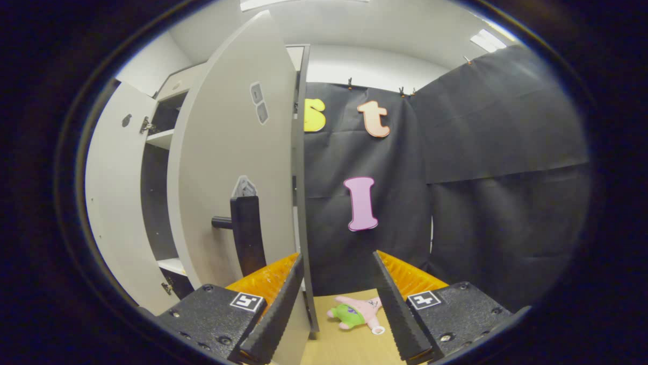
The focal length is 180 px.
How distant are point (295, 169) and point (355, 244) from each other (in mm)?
674

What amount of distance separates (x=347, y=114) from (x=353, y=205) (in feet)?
1.937

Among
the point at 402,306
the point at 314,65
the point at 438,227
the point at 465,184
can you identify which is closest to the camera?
the point at 402,306

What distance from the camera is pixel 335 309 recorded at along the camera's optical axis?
1.602 feet

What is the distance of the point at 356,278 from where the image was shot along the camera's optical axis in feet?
2.649

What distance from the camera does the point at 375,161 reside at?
0.886 m

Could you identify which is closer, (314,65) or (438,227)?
(438,227)

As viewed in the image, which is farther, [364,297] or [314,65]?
[314,65]

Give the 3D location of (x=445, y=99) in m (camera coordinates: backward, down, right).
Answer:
(-0.685, -0.546, 0.681)

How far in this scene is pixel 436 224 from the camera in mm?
809

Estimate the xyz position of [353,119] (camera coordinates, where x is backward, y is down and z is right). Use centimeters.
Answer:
(-92.7, -41.3, 16.8)

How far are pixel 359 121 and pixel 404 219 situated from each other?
26.66 inches

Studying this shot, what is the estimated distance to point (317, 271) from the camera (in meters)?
0.795

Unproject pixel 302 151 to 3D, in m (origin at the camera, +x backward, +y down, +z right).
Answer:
(-0.325, -0.069, -0.041)

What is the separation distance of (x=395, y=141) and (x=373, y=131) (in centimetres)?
15.0

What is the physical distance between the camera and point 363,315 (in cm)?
42.8

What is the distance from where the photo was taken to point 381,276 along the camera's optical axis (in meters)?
0.099

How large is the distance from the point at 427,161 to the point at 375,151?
12.92 inches

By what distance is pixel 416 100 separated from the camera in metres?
0.925

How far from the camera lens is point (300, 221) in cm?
31.5

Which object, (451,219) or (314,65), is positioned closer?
(451,219)

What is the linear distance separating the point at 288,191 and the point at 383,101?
1.017 metres

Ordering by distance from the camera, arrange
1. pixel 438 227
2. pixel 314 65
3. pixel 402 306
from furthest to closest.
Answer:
pixel 314 65
pixel 438 227
pixel 402 306
